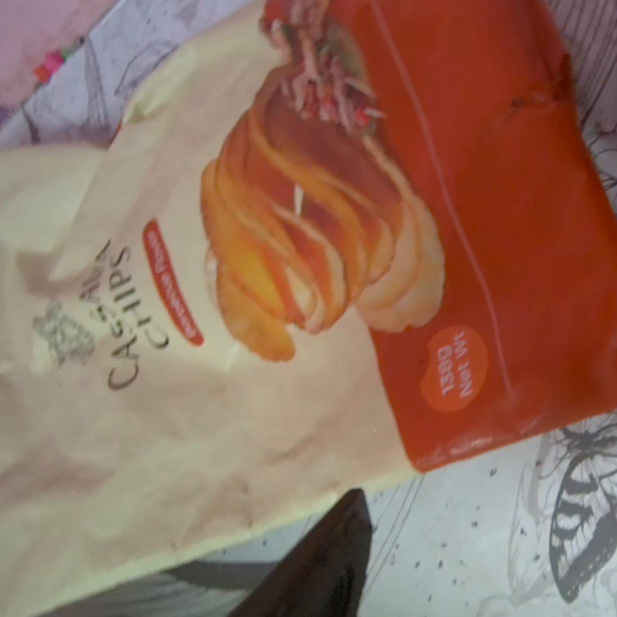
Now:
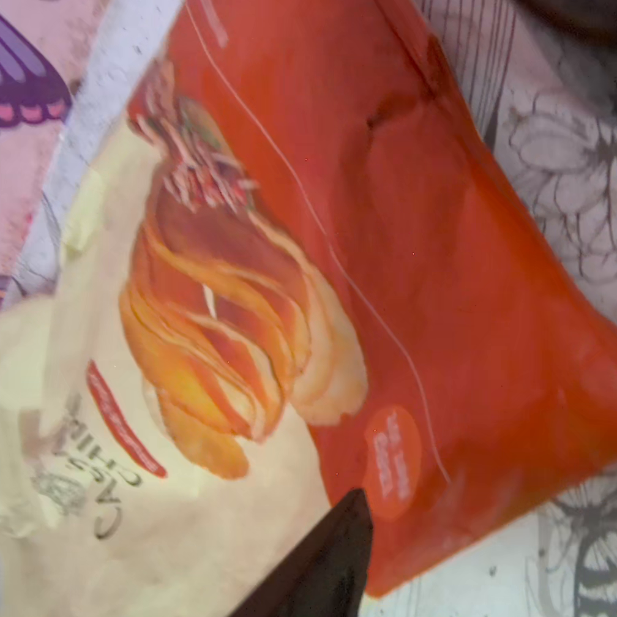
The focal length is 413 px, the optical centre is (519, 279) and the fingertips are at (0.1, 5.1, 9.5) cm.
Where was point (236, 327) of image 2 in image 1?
[319, 228]
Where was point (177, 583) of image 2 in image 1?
[197, 441]
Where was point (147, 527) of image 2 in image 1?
[167, 387]
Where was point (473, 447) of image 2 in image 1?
[534, 369]
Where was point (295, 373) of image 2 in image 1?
[367, 281]
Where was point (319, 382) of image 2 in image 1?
[391, 294]
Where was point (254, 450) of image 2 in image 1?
[304, 340]
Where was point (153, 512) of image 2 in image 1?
[176, 375]
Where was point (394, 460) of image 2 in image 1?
[458, 368]
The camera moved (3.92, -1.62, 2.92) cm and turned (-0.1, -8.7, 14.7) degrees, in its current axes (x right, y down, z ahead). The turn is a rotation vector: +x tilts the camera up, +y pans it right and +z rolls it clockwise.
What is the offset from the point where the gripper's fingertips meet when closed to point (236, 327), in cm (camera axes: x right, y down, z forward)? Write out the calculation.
In image 1: (319, 228)
Lens distortion: small
Without the rotation = (319, 228) rotated by (0.1, 8.7, -14.7) degrees = (385, 272)
Parallax in x = 385 - 236 = 149 px
Pixels from centre = 385 - 519 = -134 px
Depth = (focal length * move right - pixels from centre * move ahead) / parallax = (413 * 3.92 - (-134) * 2.92) / 149 = (1618.96 - (-391.28)) / 149 = 2010.24 / 149 = 13.5 cm
Right of the camera ≈ -9.3 cm
Down from the camera ≈ 1.4 cm
From the fingertips = (right, down, depth) - fingertips = (-9.3, 1.4, 13.5) - (0.1, 5.1, 9.5) = (-9.4, -3.7, 4.0) cm
Between the fingers? no
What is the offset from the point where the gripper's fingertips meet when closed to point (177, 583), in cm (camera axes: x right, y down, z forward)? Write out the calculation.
In image 1: (197, 441)
Lens distortion: small
Without the rotation = (197, 441) rotated by (0.1, 8.7, -14.7) degrees = (332, 488)
Parallax in x = 332 - 177 = 155 px
Pixels from centre = 332 - 519 = -187 px
Depth = (focal length * move right - pixels from centre * move ahead) / parallax = (413 * 3.92 - (-187) * 2.92) / 155 = (1618.96 - (-546.04)) / 155 = 2165 / 155 = 14.0 cm
Right of the camera ≈ -11.6 cm
Down from the camera ≈ 9.6 cm
From the fingertips = (right, down, depth) - fingertips = (-11.6, 9.6, 14.0) - (0.1, 5.1, 9.5) = (-11.7, 4.5, 4.5) cm
Between the fingers? no
